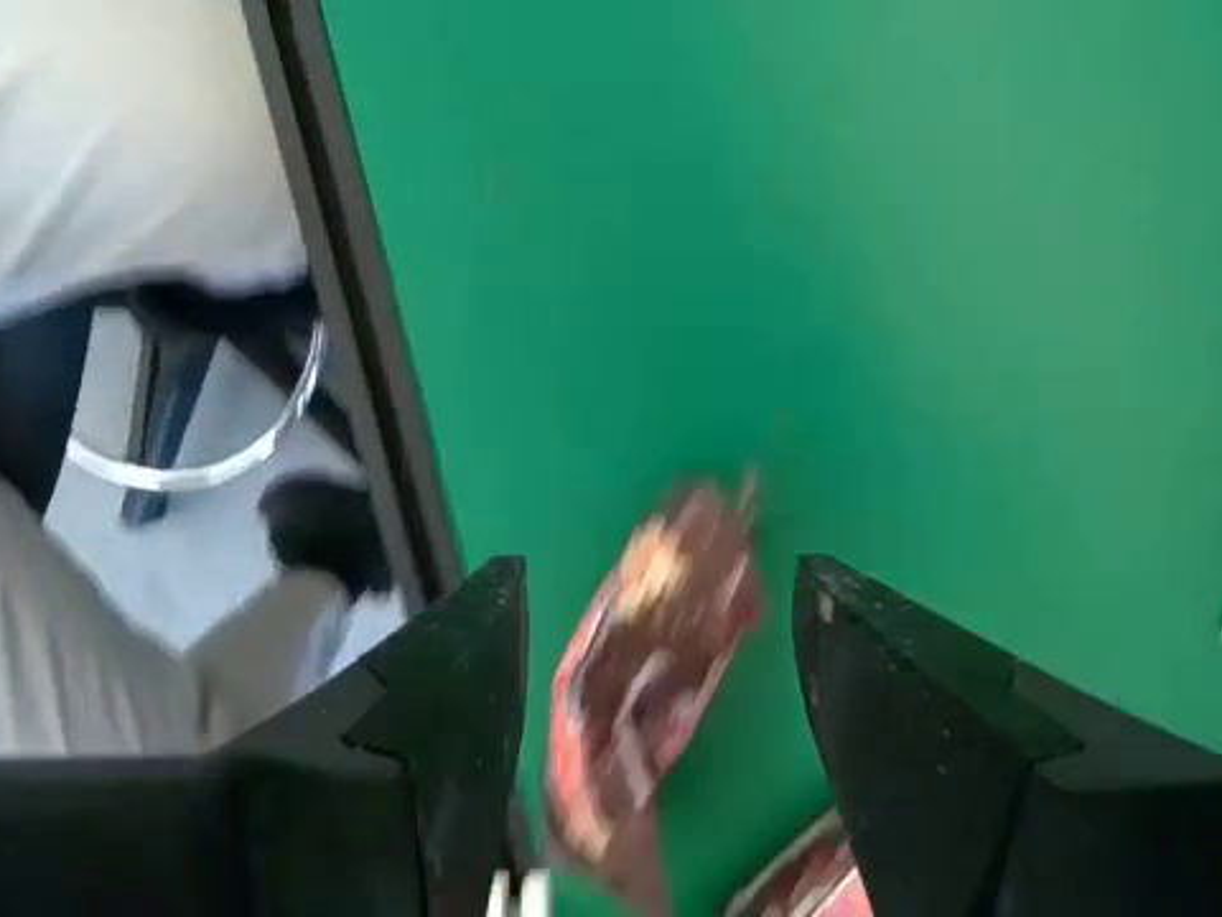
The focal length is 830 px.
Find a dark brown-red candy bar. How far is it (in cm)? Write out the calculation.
Pixel: (673, 612)
Endpoints: (561, 662), (707, 708)
Apparent size = √((707 − 561)² + (708 − 662)²) = 153 px
Physical size ≈ 3.4 cm
Distance from the camera = focal length × physical size / apparent size = 830 × 3.4 / 153 = 18.4 cm
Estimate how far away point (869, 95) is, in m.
0.165
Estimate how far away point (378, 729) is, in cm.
6.2
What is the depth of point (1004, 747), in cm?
6.3
